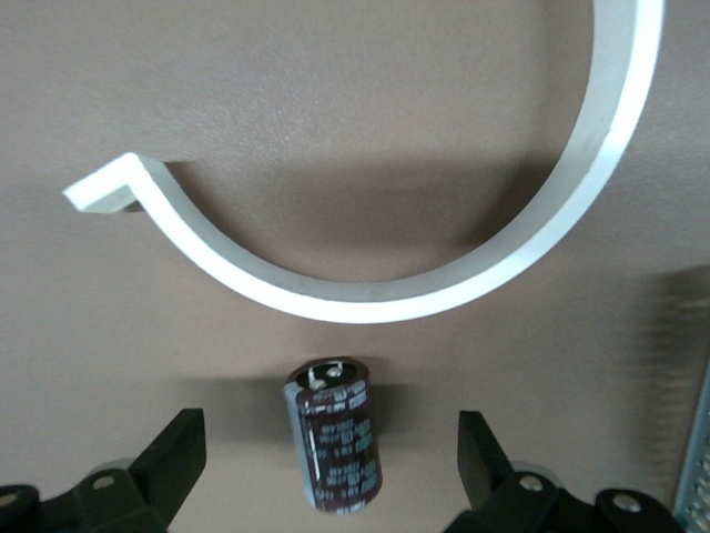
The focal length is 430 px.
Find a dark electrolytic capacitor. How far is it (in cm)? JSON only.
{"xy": [326, 393], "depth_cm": 14.1}
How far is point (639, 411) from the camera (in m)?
0.166
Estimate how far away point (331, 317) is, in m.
0.137
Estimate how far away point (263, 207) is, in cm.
15.2
